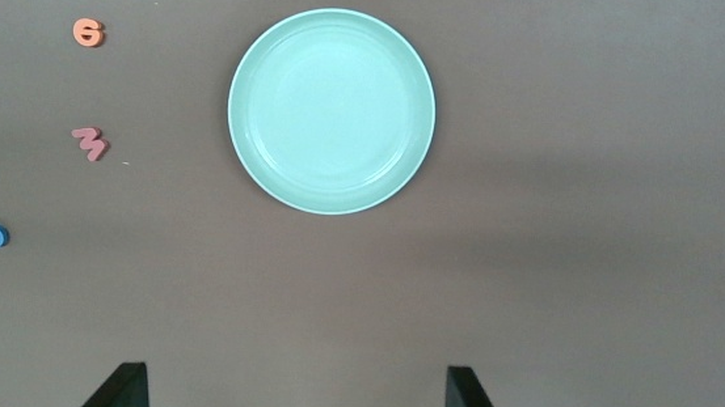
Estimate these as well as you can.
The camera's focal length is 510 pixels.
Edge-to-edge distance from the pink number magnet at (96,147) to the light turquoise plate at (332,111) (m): 0.133 m
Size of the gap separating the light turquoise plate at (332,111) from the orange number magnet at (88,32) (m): 0.132 m
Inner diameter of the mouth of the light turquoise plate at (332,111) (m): 0.187 m
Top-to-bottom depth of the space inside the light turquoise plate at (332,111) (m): 0.021 m
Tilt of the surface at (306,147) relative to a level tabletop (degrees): 2 deg
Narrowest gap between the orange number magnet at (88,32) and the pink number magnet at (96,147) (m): 0.080 m
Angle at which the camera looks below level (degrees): 72 deg
